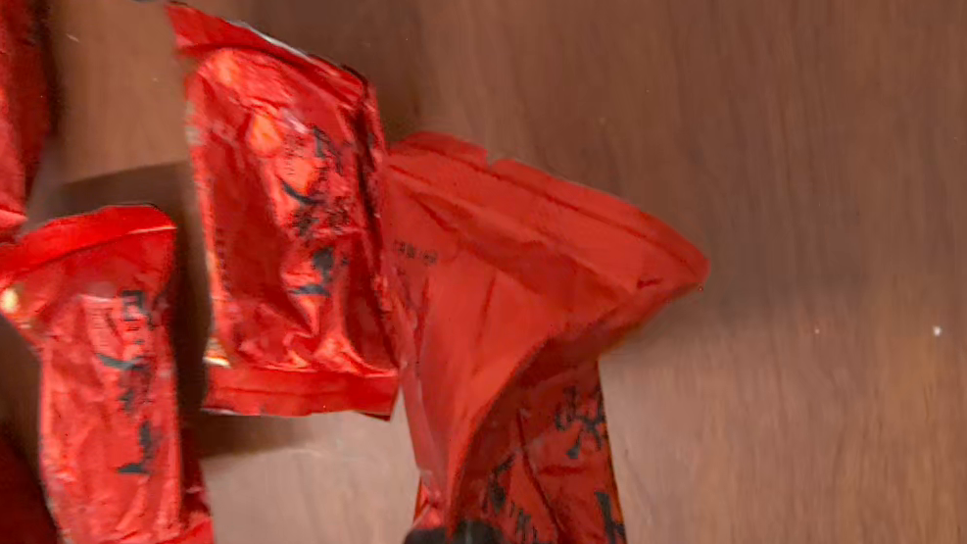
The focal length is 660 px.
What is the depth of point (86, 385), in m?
0.168
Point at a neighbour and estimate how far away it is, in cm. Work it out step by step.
Location: (291, 226)
Endpoints: (273, 42), (308, 414)
Apparent span = √((308 − 273)² + (414 − 42)²) = 374 px
True span ≈ 8.6 cm
Distance = focal length × true span / apparent span = 660 × 8.6 / 374 = 15.2 cm
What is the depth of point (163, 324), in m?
0.170
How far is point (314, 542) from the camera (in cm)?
18.9
